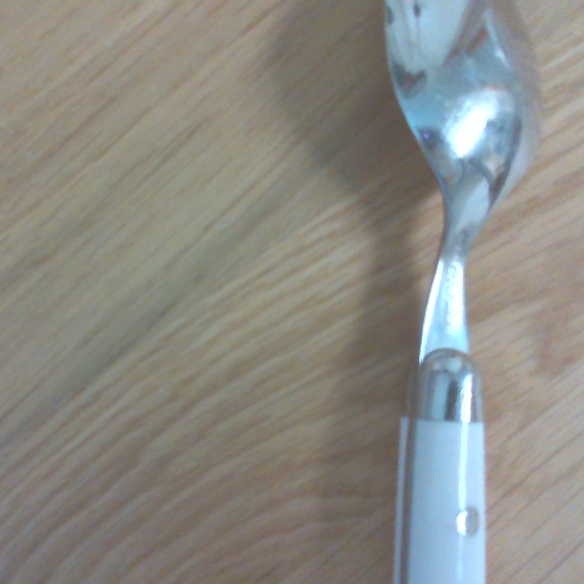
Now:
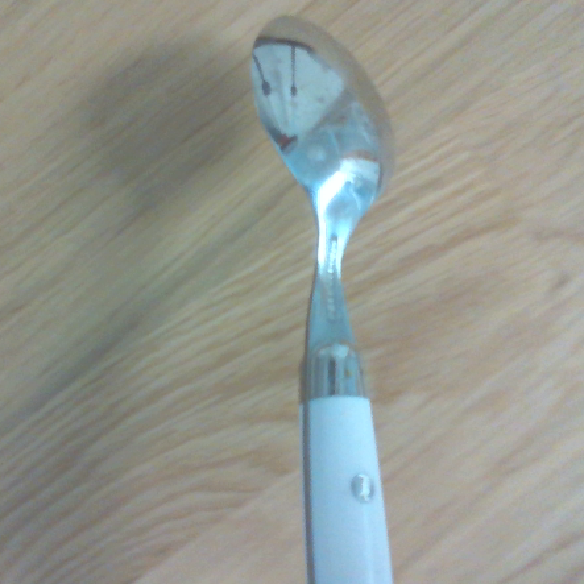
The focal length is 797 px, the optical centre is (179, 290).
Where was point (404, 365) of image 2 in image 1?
[569, 324]
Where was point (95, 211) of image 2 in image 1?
[140, 126]
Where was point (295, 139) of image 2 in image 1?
moved
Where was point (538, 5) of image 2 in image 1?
out of view
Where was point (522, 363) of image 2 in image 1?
out of view
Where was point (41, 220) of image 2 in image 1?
[67, 140]
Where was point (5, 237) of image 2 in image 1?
[20, 165]
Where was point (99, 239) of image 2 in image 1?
[147, 163]
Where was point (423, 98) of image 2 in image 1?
out of view
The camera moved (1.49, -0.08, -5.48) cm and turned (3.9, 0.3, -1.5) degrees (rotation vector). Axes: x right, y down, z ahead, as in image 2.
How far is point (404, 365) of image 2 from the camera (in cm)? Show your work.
Match in image 1: (569, 324)
Lens distortion: small
Corrected for the turn = (569, 324) rotated by (-3.9, -0.3, 1.5) degrees = (564, 389)
Disparity in x = 564 - 404 = 160 px
Pixels from centre = 564 - 179 = 385 px
Depth = (focal length * move right - pixels from centre * move ahead) / disparity = (797 * 1.49 - 385 * (-5.48)) / 160 = (1187.53 - (-2109.8)) / 160 = 3297.33 / 160 = 20.6 cm
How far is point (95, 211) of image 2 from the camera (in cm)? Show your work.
Match in image 1: (140, 126)
Lens distortion: small
Corrected for the turn = (140, 126) rotated by (-3.9, -0.3, 1.5) degrees = (140, 181)
Disparity in x = 140 - 95 = 45 px
Pixels from centre = 140 - 179 = -39 px
Depth = (focal length * move right - pixels from centre * move ahead) / disparity = (797 * 1.49 - (-39) * (-5.48)) / 45 = (1187.53 - 213.72) / 45 = 973.81 / 45 = 21.6 cm
